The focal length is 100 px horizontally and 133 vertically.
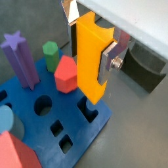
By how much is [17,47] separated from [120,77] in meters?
0.315

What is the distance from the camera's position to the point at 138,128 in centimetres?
28.9

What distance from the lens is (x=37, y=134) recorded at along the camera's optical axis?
0.218 m

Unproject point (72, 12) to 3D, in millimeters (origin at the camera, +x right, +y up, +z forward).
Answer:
(-12, 70, 131)

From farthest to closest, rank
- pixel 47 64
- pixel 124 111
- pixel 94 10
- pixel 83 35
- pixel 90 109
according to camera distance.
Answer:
1. pixel 124 111
2. pixel 47 64
3. pixel 90 109
4. pixel 83 35
5. pixel 94 10

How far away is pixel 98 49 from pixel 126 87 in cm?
26.5

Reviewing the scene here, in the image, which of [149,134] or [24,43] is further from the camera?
[149,134]

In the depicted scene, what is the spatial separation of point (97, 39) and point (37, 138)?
192mm

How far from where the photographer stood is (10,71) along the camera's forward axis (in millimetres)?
308

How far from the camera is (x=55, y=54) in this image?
26.1 cm

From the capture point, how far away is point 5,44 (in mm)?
185

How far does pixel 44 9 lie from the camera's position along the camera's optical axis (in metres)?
0.359

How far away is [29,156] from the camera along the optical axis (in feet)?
0.499

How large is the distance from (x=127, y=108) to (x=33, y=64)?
280 mm

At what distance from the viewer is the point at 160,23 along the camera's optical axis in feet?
0.195

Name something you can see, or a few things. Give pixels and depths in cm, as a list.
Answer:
- blue board (79, 141): 21.7 cm

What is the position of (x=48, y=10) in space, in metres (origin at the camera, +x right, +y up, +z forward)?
(-0.120, 0.200, 0.367)

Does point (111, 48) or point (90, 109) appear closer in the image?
point (111, 48)
